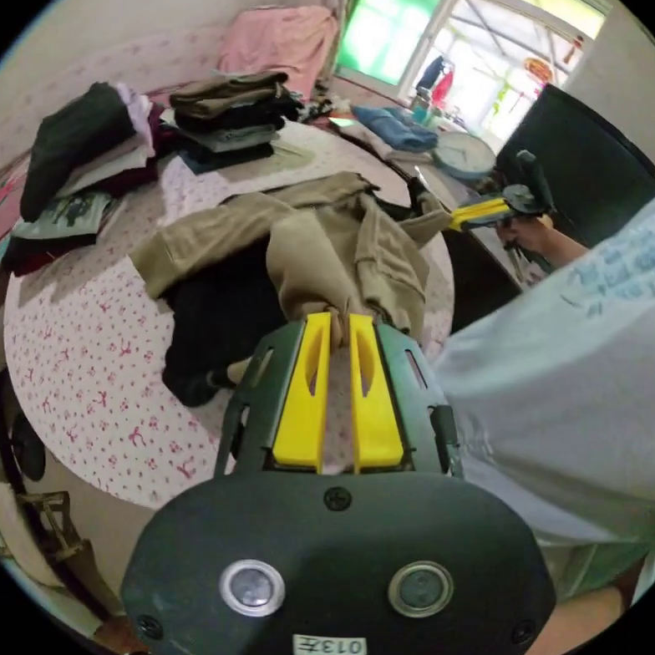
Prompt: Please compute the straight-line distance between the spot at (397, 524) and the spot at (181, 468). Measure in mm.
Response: 359 millimeters

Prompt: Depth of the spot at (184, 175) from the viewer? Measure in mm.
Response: 521 millimeters

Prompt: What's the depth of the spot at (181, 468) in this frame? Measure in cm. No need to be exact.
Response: 27 centimeters

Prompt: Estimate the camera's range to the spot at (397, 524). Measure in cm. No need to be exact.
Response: 4 centimeters

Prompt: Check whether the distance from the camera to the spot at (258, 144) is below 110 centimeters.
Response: yep

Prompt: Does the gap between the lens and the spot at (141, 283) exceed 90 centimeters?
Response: nope

